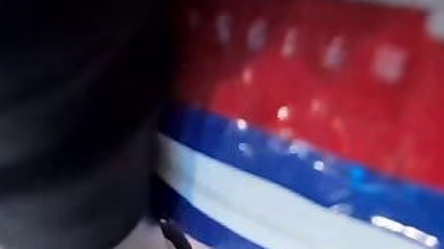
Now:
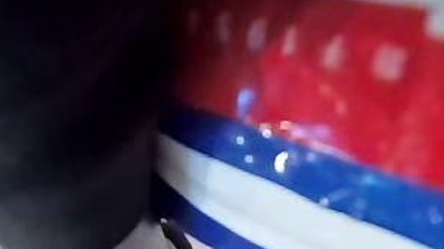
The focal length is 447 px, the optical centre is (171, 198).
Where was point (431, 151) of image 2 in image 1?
on the gripper
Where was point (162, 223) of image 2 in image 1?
on the gripper
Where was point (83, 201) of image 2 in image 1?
on the gripper
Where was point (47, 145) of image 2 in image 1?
on the gripper
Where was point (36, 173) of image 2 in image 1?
on the gripper
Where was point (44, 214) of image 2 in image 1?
on the gripper
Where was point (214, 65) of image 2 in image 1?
on the gripper
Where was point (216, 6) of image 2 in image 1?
on the gripper
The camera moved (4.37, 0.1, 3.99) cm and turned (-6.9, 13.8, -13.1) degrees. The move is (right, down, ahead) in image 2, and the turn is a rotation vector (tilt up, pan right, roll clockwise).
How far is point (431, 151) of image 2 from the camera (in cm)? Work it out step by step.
Same point in image 1: it moves with the camera, so can't triangulate
Depth: about 5.9 cm
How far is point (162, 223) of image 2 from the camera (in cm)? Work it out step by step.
Same point in image 1: it moves with the camera, so can't triangulate
Depth: about 10.6 cm
